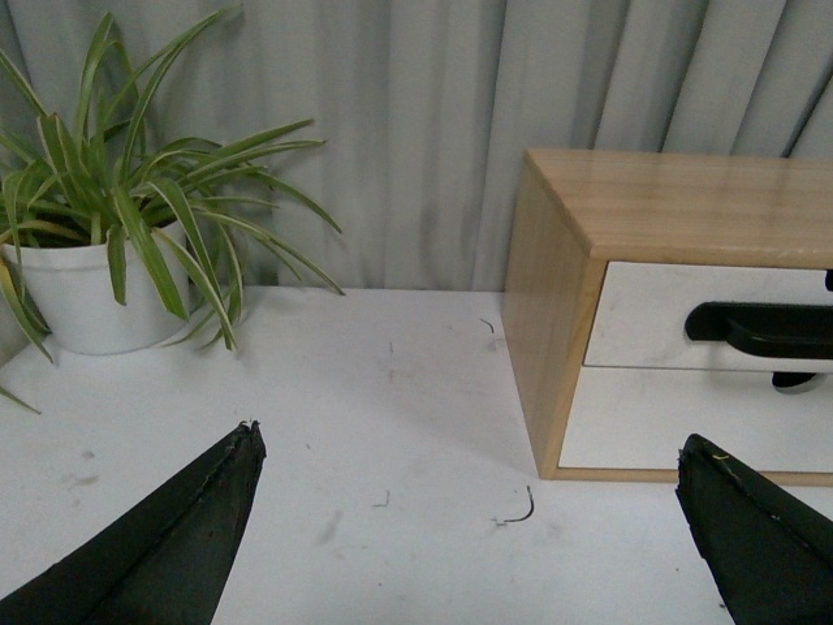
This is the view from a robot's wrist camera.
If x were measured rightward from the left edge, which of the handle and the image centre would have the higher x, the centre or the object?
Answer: The object
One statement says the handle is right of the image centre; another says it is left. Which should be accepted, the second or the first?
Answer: The first
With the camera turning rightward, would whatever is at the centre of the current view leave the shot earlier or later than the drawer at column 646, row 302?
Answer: Earlier
